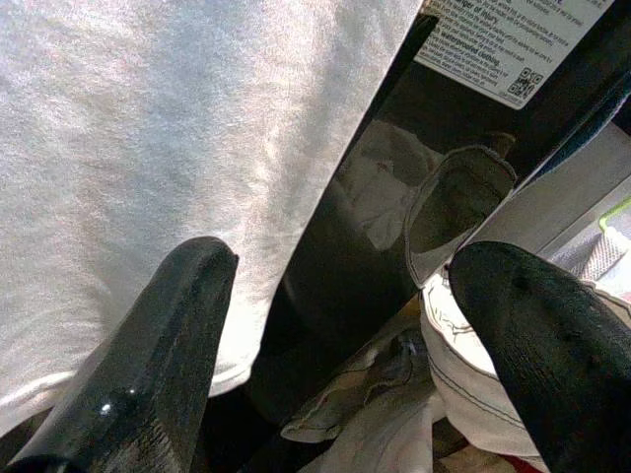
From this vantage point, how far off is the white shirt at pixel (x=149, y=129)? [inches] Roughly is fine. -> 5
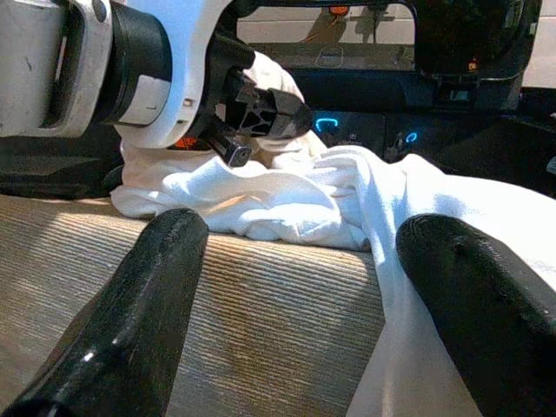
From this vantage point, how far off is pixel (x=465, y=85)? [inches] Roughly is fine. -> 17
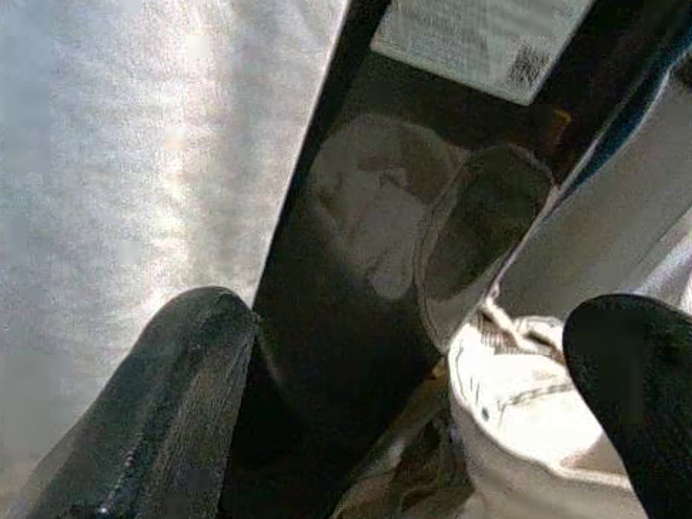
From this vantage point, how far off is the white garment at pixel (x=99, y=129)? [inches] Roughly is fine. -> 5
